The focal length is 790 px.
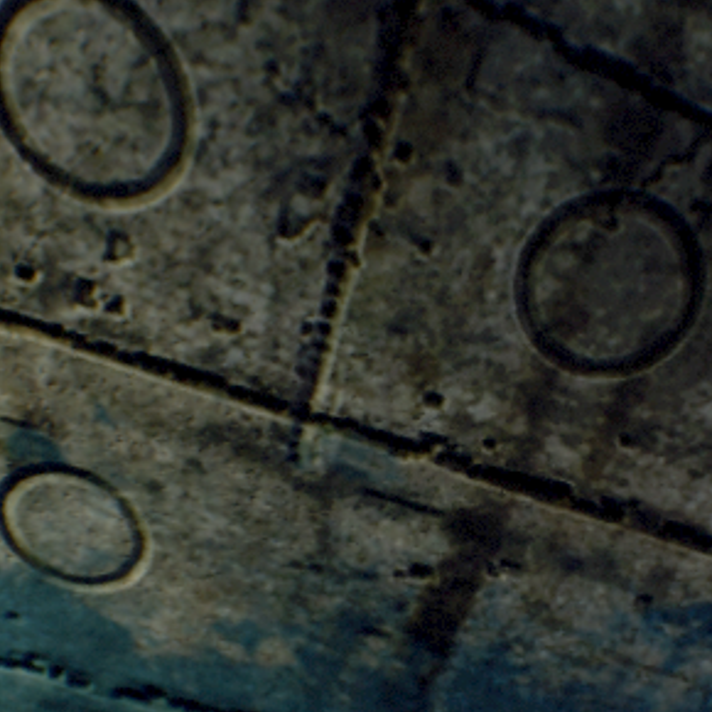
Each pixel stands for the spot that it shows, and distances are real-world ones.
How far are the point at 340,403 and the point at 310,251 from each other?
0.11 meters

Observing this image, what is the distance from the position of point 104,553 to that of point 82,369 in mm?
164

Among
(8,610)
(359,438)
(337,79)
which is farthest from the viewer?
(8,610)

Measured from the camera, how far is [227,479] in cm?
61

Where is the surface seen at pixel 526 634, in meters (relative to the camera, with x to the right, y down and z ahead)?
(0.14, 0.23, 0.61)

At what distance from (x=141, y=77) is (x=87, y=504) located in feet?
1.04

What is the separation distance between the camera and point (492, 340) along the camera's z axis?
0.53 m

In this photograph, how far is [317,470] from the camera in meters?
0.59

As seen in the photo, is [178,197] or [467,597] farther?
[467,597]

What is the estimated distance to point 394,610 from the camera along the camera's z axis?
24.9 inches

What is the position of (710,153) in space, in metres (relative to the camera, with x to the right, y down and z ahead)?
(0.21, -0.12, 0.45)

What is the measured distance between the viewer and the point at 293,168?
515mm

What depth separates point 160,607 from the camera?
2.23 ft

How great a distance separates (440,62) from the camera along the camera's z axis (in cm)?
47

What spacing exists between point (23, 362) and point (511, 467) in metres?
0.35

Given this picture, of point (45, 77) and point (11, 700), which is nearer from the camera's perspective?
point (45, 77)

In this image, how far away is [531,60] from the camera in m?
0.46

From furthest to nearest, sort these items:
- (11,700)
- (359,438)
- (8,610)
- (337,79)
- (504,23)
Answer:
1. (11,700)
2. (8,610)
3. (359,438)
4. (337,79)
5. (504,23)

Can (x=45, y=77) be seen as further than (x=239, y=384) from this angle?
No

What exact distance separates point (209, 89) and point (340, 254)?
0.11 m

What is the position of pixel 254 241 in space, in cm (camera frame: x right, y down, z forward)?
(-6, -7, 54)

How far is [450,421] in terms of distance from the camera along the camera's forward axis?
1.82 feet

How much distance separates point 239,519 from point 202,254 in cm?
21
